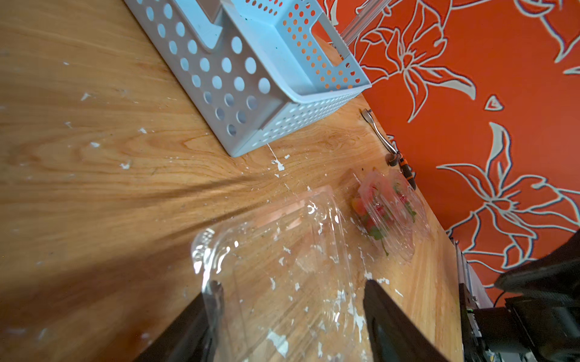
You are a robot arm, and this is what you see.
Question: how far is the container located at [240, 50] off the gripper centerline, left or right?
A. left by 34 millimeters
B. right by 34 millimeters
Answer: A. left by 34 millimeters

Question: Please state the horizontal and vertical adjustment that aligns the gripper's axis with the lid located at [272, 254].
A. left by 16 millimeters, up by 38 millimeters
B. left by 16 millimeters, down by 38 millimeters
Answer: B. left by 16 millimeters, down by 38 millimeters

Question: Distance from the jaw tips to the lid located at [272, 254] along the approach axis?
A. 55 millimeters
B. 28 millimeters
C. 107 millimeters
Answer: A. 55 millimeters

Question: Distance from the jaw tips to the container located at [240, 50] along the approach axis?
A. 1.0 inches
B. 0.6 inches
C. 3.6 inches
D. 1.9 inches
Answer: C. 3.6 inches

